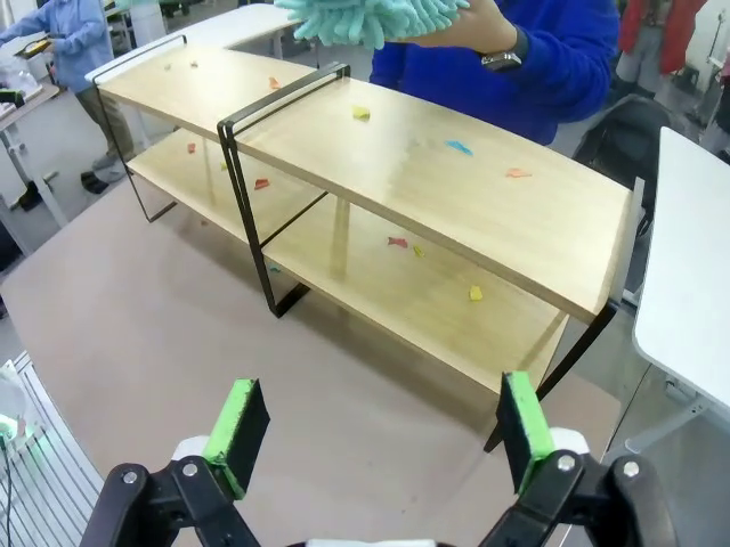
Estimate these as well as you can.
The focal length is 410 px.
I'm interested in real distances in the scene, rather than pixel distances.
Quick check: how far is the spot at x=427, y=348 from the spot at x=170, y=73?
Roughly 565 mm in a straight line.

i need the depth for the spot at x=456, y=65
659 mm.

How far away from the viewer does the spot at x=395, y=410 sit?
Somewhere near 575 mm.

